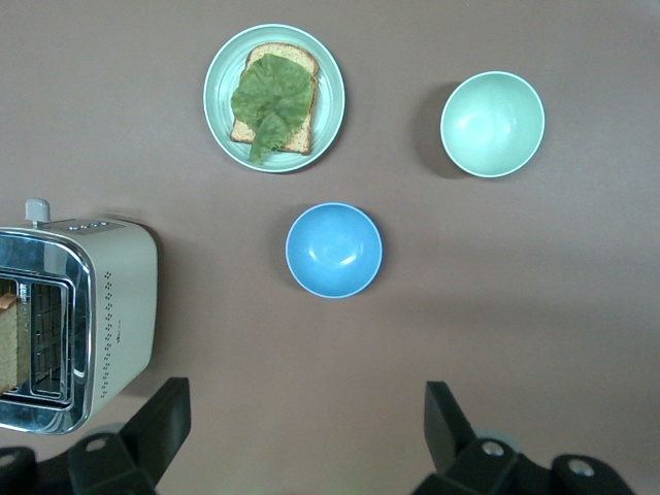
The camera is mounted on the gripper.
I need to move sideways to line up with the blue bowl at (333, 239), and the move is 0.4 inches right.
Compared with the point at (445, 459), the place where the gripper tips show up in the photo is higher.
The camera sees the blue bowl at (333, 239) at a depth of 23.7 inches.
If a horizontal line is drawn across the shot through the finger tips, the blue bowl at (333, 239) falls above it.
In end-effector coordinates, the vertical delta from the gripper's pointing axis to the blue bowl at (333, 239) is 1.6 inches up.
